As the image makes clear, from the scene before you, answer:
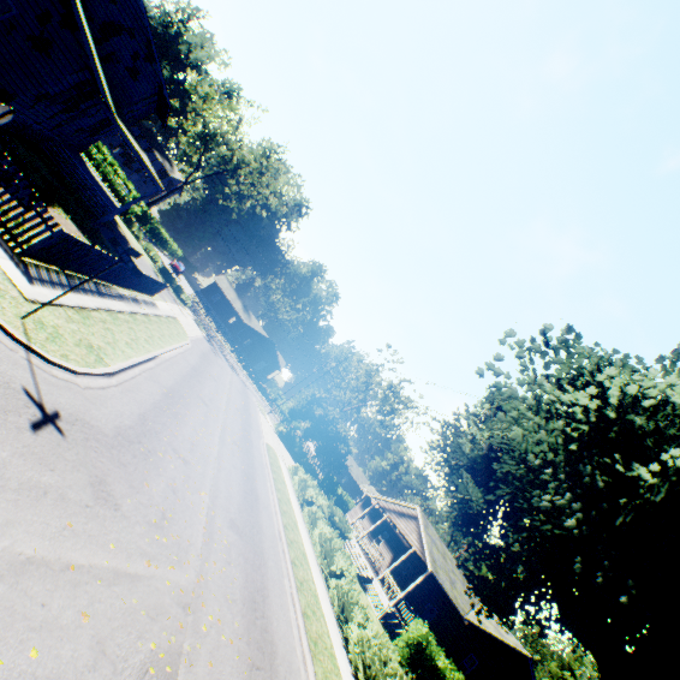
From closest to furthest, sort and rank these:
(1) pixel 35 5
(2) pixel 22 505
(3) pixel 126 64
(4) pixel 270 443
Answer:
(2) pixel 22 505, (1) pixel 35 5, (3) pixel 126 64, (4) pixel 270 443

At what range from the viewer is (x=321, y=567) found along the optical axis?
1801 centimetres

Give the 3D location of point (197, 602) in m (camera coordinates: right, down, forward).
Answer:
(-2.63, 4.86, 6.95)

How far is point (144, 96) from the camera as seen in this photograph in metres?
25.8

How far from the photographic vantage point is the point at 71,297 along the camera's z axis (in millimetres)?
11034

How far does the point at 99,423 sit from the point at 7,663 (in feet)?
16.4

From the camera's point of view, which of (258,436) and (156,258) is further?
(156,258)

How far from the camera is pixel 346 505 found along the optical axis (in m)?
45.0

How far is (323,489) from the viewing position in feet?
145

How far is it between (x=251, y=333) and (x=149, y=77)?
51.3 metres

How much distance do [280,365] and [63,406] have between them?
6248 cm

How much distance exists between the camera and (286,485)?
24131 mm

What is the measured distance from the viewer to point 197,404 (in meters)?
17.0

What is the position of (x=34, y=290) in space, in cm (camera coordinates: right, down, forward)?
(-720, -115, 907)

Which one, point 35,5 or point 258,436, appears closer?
point 35,5

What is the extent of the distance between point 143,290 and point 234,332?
52219mm

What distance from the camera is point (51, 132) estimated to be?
22.0m

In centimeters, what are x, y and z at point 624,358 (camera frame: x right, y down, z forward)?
(1093, 75, 1480)

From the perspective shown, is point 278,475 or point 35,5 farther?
point 278,475

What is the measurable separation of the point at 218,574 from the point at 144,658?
3521 mm

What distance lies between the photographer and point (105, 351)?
10.7 m

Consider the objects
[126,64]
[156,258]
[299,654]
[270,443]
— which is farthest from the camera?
[156,258]

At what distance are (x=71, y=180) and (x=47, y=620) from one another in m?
27.8
